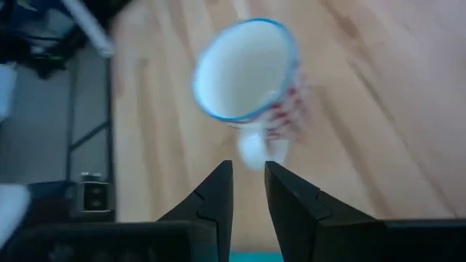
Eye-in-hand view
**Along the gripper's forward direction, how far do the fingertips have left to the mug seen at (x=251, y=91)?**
Approximately 8.6 centimetres.

